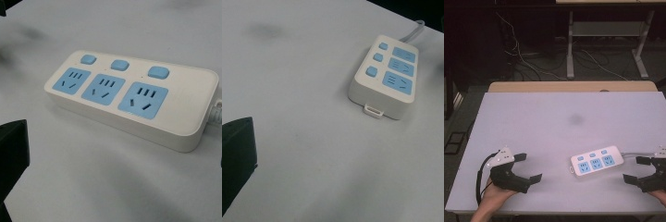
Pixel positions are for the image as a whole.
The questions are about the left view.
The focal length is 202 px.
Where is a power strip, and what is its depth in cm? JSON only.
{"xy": [134, 94], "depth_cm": 17.7}
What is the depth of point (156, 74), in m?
0.18
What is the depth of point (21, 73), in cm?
31.3
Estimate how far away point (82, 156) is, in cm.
19.0
